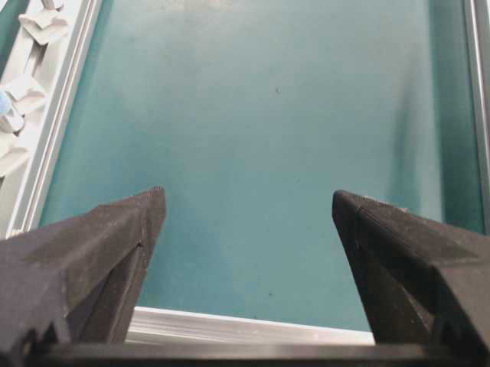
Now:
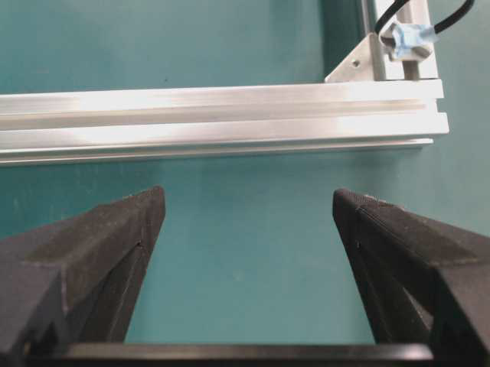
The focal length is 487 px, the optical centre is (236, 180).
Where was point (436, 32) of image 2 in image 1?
out of view
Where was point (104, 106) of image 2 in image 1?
[210, 332]
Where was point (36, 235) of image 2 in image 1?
on the gripper
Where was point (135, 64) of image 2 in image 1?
[241, 269]
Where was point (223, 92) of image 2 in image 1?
[345, 336]
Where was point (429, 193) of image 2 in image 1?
out of view
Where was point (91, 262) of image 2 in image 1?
on the gripper
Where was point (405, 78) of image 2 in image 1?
out of view
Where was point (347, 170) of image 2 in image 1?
out of view
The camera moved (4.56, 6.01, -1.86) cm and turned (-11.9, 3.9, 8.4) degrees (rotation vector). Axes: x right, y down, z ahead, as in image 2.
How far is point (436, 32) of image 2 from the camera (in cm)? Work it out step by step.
In image 1: out of view, so can't triangulate
Depth: about 24.8 cm
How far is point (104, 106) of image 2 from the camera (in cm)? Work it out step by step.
In image 1: (210, 332)
Lens distortion: small
Without the rotation = (210, 332) rotated by (11.9, -3.9, -8.4) degrees = (193, 231)
Parallax in y = 231 - 106 = 125 px
Pixels from centre = 231 - 180 = 51 px
Depth = (focal length * move down - pixels from centre * move ahead) / parallax = (487 * 6.01 - 51 * (-1.86)) / 125 = (2926.87 - (-94.86)) / 125 = 3021.73 / 125 = 24.2 cm
